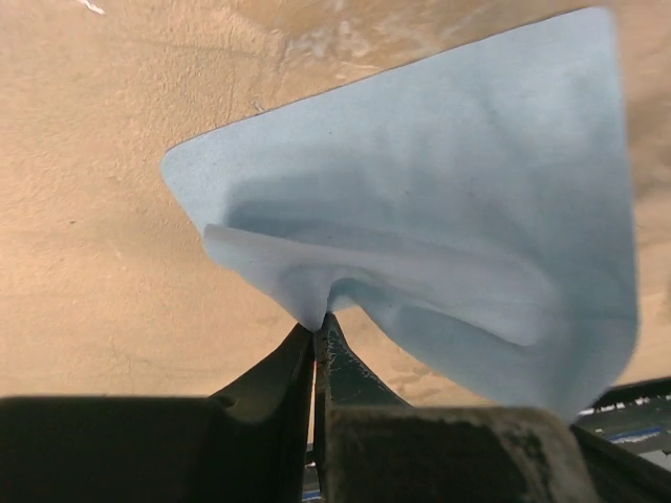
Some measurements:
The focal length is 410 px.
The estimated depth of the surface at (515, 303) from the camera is 16.8 cm.
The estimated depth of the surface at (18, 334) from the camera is 16.6 cm.
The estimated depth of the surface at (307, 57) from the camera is 10.6 cm.
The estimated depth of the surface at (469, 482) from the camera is 2.9 cm.
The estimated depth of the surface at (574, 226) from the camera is 15.7 cm.
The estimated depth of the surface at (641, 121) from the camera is 13.2 cm.
